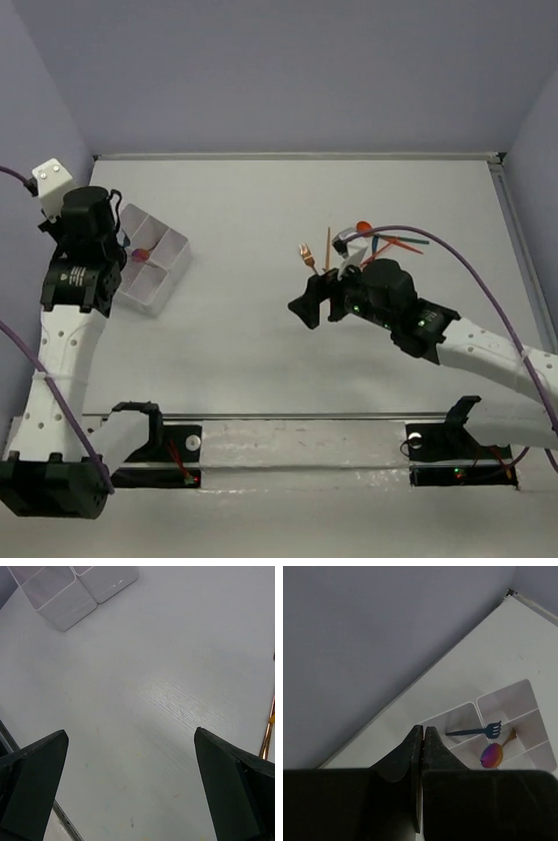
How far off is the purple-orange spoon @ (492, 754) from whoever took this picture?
0.312 m
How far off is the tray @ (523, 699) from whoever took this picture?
0.364 m
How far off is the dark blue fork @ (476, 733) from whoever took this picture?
0.336 m
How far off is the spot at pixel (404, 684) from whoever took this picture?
0.515 m
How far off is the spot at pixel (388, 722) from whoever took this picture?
0.465 m
